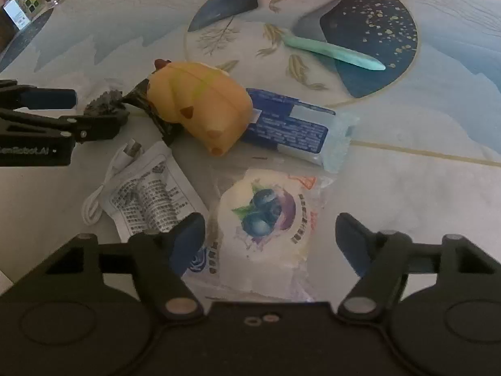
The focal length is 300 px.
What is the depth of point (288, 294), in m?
0.137
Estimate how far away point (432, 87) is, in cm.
23.0
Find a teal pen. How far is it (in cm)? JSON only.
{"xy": [338, 52], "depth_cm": 24.7}
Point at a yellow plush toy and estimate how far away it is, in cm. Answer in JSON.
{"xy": [198, 96], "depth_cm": 17.2}
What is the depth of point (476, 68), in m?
0.237
